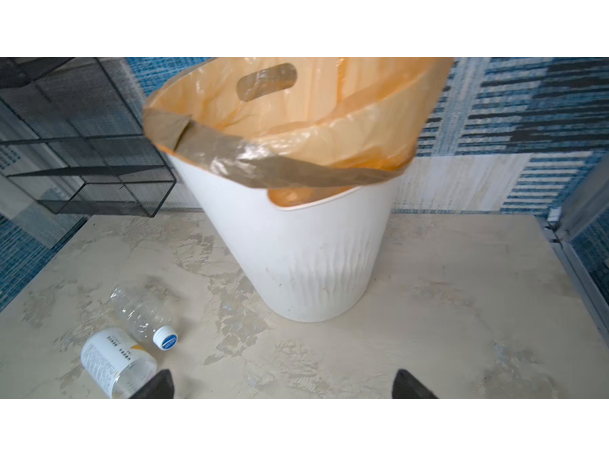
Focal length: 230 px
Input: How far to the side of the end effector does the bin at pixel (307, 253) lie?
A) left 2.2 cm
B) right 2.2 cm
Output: B
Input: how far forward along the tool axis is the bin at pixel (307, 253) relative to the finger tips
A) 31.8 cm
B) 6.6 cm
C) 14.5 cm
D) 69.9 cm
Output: C
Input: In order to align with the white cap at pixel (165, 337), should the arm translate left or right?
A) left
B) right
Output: A
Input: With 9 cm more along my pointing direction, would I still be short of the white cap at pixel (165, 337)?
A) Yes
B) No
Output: A
